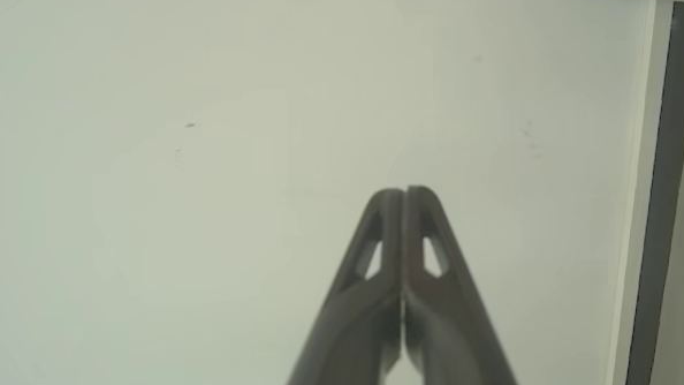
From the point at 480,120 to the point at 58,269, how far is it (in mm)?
472

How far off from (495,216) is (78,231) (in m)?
0.45

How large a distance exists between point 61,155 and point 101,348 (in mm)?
219

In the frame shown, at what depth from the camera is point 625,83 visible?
1.986 feet

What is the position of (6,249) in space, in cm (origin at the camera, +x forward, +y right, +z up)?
(61.5, -33.5, -5.7)

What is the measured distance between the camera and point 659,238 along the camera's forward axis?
66.5 cm

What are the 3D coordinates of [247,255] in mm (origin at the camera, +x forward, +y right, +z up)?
(636, -101, -68)

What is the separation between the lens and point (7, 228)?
23.99 inches

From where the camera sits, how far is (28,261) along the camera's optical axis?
2.038ft

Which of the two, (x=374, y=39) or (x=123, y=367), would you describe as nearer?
(x=374, y=39)

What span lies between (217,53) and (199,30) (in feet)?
0.08

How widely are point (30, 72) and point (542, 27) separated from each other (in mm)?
507

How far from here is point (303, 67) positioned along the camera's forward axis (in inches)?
22.80

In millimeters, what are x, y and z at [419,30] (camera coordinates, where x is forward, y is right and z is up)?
(574, 80, 167)

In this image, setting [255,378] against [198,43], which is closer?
[198,43]

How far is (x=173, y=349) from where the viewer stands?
2.181 ft

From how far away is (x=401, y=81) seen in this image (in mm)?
589

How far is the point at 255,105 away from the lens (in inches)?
23.16

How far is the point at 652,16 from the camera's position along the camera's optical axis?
0.58 m

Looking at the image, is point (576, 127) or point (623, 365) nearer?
point (576, 127)

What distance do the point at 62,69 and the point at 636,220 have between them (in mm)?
647
